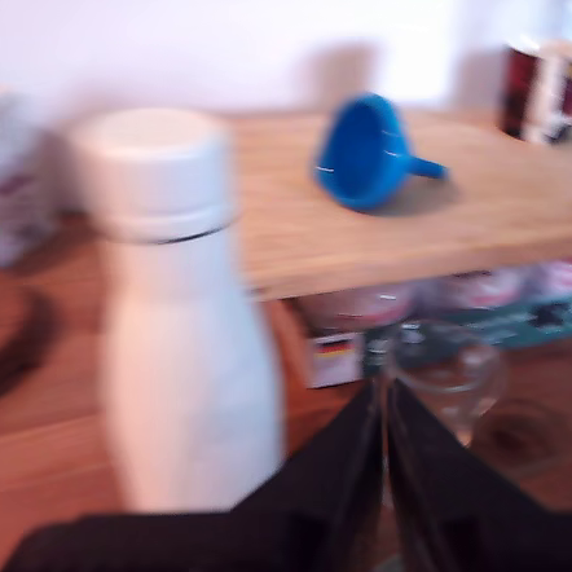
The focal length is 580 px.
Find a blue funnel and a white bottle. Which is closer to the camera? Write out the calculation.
Blue funnel: at (364, 163), depth ≈ 43.6 cm
White bottle: at (192, 392), depth ≈ 22.0 cm
Depths: 22.0 < 43.6
Closer: white bottle
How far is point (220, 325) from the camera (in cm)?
21.8
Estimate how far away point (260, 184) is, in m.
0.461
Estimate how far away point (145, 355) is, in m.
0.215
